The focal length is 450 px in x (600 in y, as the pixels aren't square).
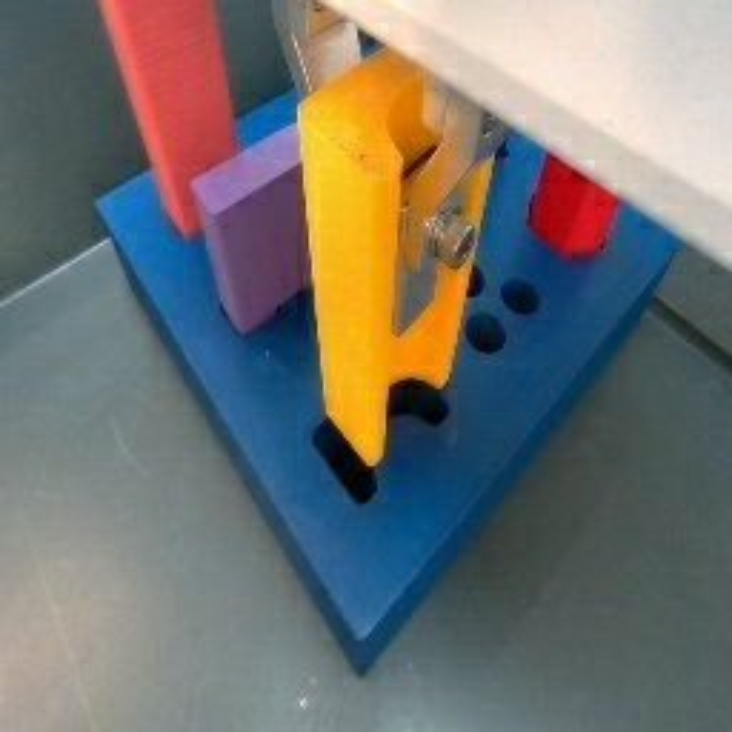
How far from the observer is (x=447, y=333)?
16.6cm

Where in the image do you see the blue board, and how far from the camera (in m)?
(287, 487), 0.168 m

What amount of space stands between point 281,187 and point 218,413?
0.074 m

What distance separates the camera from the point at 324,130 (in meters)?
0.104

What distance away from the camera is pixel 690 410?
0.790ft

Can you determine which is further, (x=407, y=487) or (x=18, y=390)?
(x=18, y=390)

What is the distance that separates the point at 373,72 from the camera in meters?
0.112

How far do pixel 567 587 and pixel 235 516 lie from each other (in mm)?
155

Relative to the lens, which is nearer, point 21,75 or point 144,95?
point 144,95

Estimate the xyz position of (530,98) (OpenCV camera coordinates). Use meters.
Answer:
(0.026, -0.030, 0.066)

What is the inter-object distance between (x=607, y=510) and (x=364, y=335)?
0.158m

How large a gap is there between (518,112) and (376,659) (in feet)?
0.536

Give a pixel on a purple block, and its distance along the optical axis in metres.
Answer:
(258, 230), 0.180 metres

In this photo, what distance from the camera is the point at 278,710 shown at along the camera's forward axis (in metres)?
0.177

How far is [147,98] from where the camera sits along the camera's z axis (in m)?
0.191

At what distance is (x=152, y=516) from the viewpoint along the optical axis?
21.5cm

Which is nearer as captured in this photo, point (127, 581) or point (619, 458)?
point (127, 581)

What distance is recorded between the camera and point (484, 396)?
0.186 m

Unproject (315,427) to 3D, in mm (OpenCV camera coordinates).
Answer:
(-17, 19, 180)
